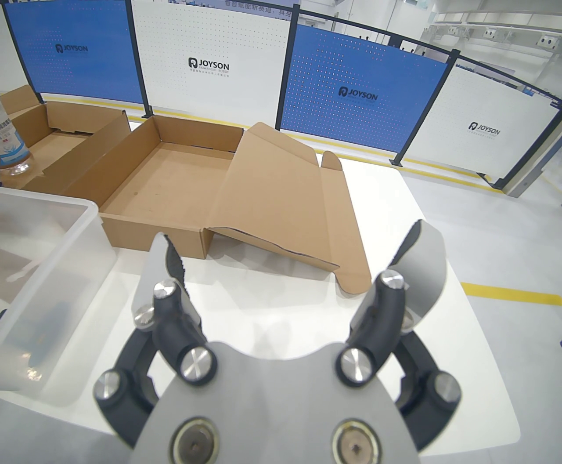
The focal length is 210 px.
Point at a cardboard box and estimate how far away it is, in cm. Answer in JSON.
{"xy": [176, 178], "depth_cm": 42.7}
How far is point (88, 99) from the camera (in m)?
2.302
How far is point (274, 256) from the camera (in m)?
0.340
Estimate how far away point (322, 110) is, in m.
2.212
